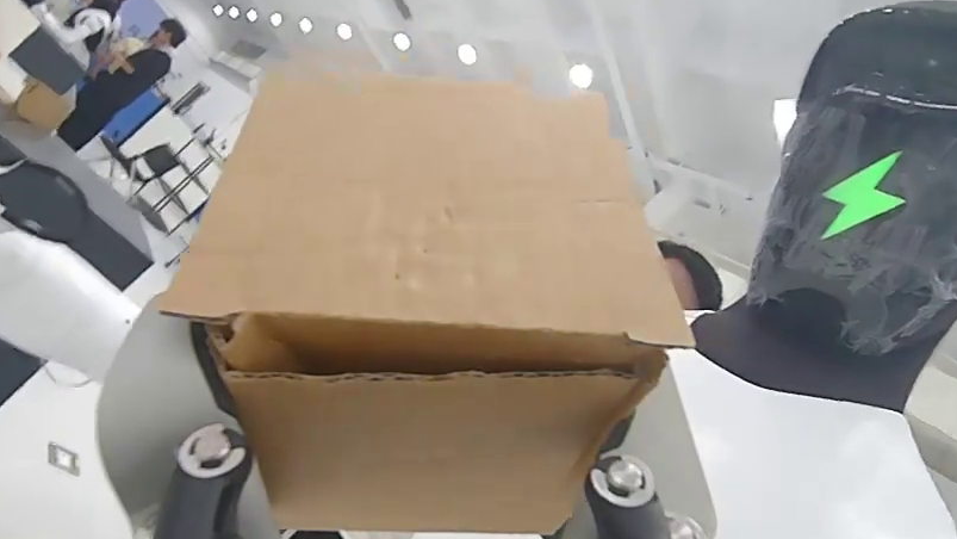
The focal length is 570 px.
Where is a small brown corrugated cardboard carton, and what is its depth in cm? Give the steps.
Position in the image: (429, 287)
Opposite edges: (164, 297), (679, 310)
Size in pixels = sqrt((679 - 164)**2 + (310 - 297)**2) = 515 px
Physical size ~ 8.2 cm
Depth = focal length * physical size / size in pixels = 570 * 8.2 / 515 = 9.1 cm
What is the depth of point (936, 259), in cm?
31.6
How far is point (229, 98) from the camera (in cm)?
751.8
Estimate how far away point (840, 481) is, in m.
0.316
